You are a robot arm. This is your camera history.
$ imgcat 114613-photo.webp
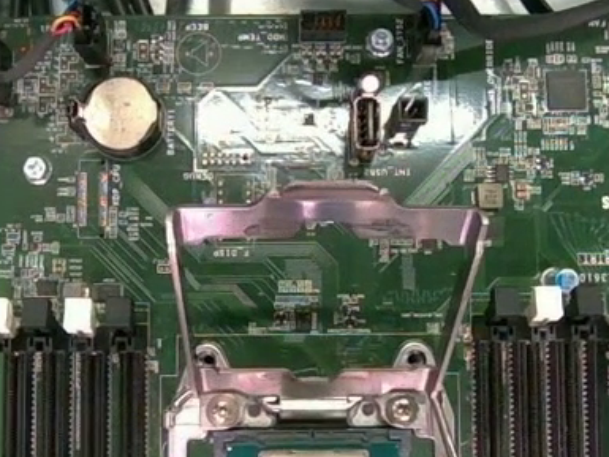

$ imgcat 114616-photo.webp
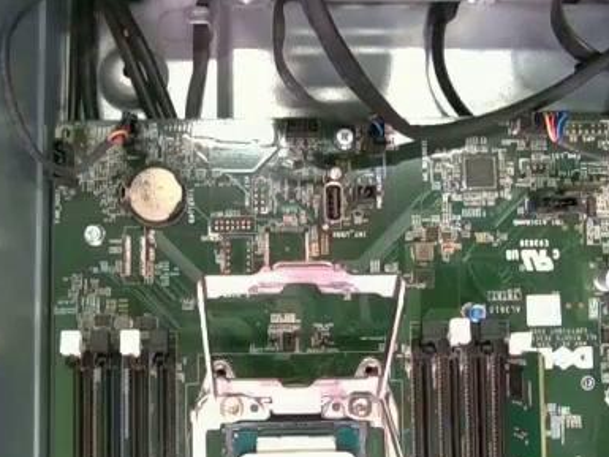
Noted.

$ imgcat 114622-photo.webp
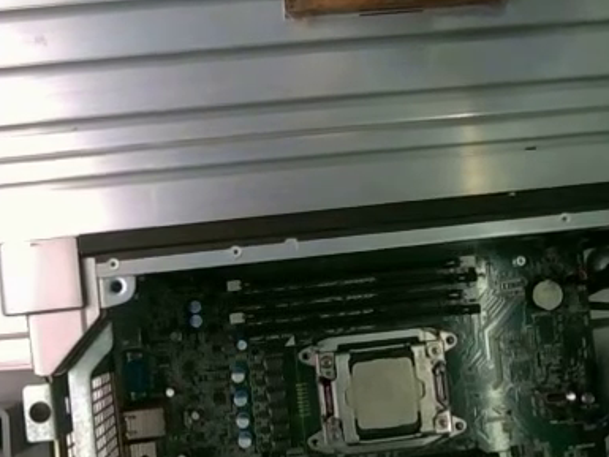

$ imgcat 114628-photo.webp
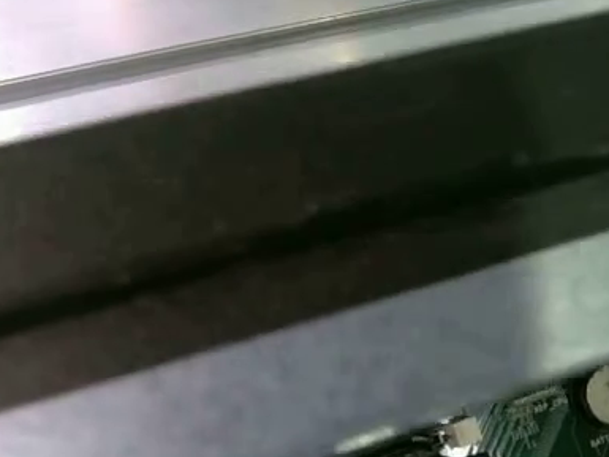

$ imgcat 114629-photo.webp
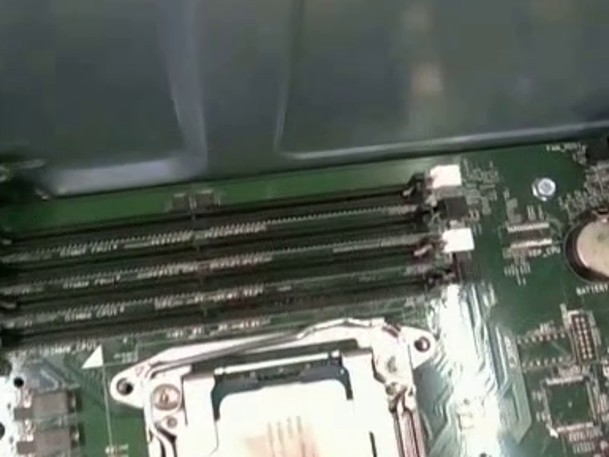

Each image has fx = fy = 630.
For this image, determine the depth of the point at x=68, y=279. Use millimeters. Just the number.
193
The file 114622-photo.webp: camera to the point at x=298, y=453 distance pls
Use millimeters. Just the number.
391
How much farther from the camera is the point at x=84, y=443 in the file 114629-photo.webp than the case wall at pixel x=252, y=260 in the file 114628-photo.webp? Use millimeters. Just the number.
154
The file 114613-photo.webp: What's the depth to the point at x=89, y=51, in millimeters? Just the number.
169
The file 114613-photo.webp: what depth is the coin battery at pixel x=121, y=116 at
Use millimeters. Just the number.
168
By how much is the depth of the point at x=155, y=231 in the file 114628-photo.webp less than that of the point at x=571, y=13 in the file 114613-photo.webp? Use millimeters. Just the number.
146
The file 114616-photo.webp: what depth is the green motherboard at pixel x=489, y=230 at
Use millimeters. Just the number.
241
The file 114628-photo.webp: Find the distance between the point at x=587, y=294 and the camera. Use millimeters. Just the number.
32
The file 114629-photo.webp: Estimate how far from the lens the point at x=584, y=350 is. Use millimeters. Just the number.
206
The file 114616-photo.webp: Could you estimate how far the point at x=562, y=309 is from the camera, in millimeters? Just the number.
238
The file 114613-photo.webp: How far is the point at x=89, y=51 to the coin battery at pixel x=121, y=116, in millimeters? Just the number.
19
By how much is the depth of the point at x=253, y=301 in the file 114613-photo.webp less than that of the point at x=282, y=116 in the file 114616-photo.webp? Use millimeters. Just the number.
90
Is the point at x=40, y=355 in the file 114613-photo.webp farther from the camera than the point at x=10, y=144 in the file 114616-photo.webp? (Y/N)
N
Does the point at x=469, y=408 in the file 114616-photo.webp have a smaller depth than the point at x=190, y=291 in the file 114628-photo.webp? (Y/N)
N
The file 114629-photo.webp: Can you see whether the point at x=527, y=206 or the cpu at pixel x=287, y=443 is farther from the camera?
point at x=527, y=206
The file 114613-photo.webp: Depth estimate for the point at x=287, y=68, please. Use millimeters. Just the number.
178
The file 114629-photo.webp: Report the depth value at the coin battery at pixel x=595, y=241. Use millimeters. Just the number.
210
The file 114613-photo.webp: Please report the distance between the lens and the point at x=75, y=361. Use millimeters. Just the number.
159
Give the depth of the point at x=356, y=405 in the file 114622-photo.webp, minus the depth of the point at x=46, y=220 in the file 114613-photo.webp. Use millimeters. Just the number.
221
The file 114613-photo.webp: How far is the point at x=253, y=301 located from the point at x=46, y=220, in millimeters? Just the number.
61
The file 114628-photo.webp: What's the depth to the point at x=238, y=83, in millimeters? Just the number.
223
